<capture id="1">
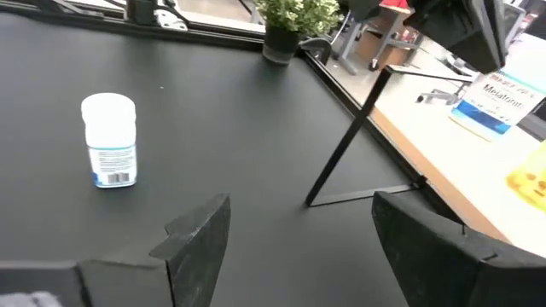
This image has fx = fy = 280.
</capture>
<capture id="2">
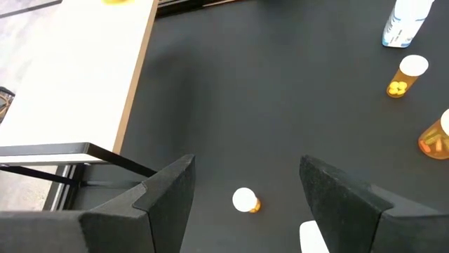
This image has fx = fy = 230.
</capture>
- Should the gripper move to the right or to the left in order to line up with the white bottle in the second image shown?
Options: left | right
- right
